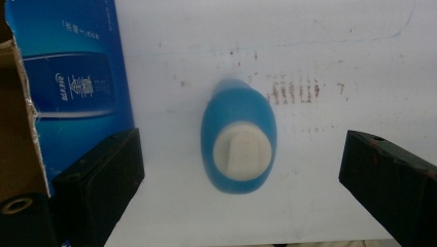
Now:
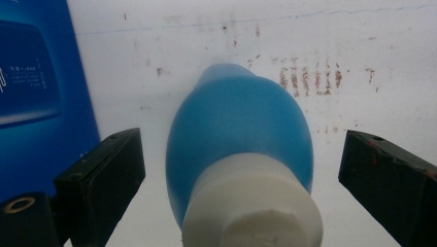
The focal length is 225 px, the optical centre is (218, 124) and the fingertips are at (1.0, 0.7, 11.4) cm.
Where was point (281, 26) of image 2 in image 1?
[273, 52]
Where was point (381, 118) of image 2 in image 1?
[352, 121]
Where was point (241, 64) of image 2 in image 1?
[243, 79]
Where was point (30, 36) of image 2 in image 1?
[103, 60]
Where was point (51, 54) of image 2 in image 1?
[112, 71]
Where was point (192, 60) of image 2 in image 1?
[207, 76]
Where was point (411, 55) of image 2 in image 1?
[371, 73]
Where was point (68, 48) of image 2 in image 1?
[120, 67]
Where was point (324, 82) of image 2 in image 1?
[306, 93]
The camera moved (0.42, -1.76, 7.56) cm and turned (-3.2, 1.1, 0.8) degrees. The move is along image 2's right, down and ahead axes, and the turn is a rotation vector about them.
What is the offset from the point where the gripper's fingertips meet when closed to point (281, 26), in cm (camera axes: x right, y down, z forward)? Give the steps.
Match in image 1: (273, 52)
Lens distortion: small
Corrected for the turn = (273, 52) rotated by (3.2, -1.1, -0.8) degrees = (268, 37)
Parallax in x = 268 - 281 = -13 px
Pixels from centre = 268 - 218 = 50 px
Depth = (focal length · move right - pixels from centre · move ahead) / parallax = (225 · 0.42 - 50 · 7.56) / (-13) = (94.5 - 378) / (-13) = -283.5 / (-13) = 21.8 cm
Right of the camera = (x - centre x) · depth / focal length = (281 - 218) · 21.8 / 225 = 6.1 cm
Down from the camera = (y - centre y) · depth / focal length = (26 - 124) · 21.8 / 225 = -9.5 cm
Offset = (right, down, depth) - fingertips = (6.1, -9.5, 21.8) - (1.0, 0.7, 11.4) = (5.1, -10.2, 10.4) cm
Between the fingers? no
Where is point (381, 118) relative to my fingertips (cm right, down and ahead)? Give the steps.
Match in image 1: (352, 121)
Lens distortion: small
Corrected for the turn = (352, 121) rotated by (3.2, -1.1, -0.8) degrees = (346, 107)
Parallax in x = 346 - 381 = -35 px
Pixels from centre = 346 - 218 = 128 px
Depth = (focal length · move right - pixels from centre · move ahead) / parallax = (225 · 0.42 - 128 · 7.56) / (-35) = (94.5 - 967.68) / (-35) = -873.18 / (-35) = 24.9 cm
Right of the camera ≈ 18.3 cm
Down from the camera ≈ -0.6 cm
Offset = (right, down, depth) - fingertips = (18.3, -0.6, 24.9) - (1.0, 0.7, 11.4) = (17.3, -1.3, 13.5) cm
Between the fingers? no
